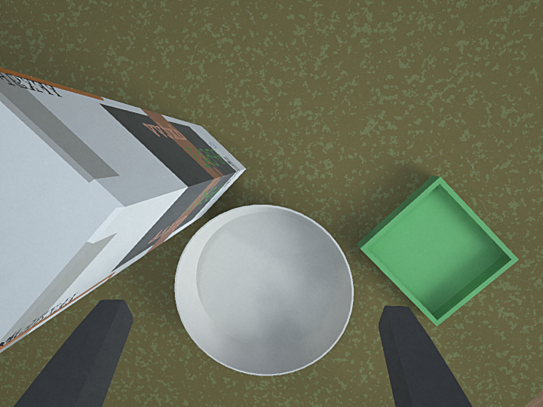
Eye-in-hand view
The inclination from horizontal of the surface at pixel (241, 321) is 0 degrees.
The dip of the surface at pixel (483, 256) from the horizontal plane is 0 degrees.
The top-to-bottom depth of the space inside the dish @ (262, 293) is 2 centimeters.
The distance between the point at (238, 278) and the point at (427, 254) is 11 centimeters.
